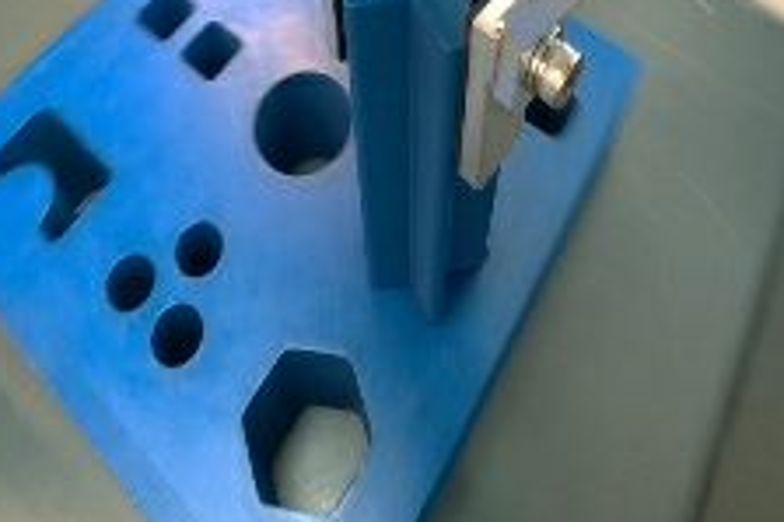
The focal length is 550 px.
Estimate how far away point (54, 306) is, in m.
0.201
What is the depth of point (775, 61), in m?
0.311
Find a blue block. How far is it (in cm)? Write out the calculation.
Position in the image: (162, 211)
Edges: (5, 92), (488, 377)
Size in the image = sqrt((488 - 5)^2 + (377 - 92)^2) = 561 px
True size ≈ 23.0 cm
Depth = focal length * true size / size in the image = 550 * 23.0 / 561 = 22.5 cm
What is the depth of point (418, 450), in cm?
17.8
